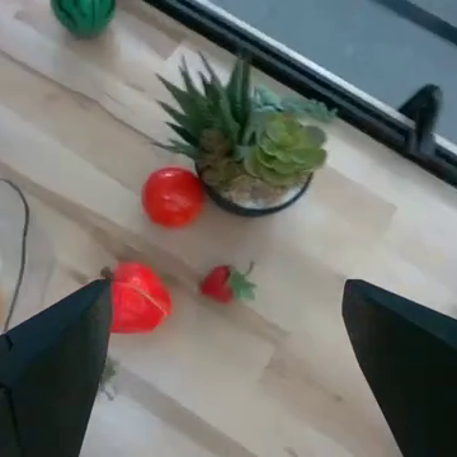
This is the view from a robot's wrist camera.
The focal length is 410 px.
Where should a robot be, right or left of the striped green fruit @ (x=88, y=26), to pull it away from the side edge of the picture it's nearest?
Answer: right
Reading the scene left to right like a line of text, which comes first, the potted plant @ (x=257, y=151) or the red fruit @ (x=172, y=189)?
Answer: the red fruit
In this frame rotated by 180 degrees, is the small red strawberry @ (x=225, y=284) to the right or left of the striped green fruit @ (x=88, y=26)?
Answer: left
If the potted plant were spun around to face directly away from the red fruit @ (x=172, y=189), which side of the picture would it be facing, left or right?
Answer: right
